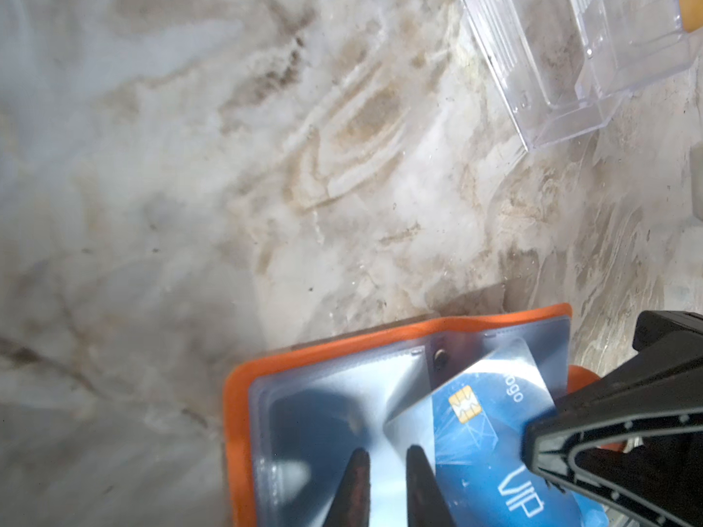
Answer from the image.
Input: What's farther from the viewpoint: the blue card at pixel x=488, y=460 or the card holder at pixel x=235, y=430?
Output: blue card
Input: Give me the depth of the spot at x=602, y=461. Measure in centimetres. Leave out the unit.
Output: 10.6
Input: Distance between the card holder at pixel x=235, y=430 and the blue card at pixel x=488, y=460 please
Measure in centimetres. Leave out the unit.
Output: 8.4
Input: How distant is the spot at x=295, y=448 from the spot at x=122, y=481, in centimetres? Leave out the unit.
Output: 3.9
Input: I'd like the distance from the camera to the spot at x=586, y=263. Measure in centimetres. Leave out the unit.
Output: 18.8
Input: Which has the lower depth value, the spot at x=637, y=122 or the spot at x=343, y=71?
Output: spot at x=343, y=71
